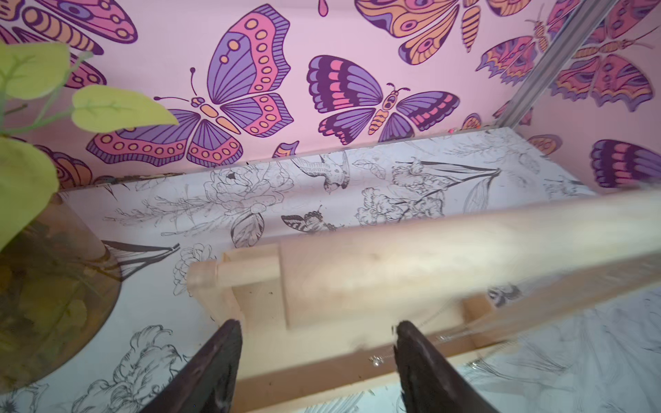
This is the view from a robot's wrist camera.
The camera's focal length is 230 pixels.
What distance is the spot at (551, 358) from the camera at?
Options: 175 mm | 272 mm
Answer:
272 mm
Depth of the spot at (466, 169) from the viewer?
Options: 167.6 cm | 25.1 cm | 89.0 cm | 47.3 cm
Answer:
47.3 cm
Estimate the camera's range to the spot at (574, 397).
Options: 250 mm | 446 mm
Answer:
250 mm
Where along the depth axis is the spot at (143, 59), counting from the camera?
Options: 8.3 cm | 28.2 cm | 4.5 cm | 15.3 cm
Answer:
28.2 cm
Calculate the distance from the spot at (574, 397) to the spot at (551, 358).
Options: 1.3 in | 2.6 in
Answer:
1.3 in
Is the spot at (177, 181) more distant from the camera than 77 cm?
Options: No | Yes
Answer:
No
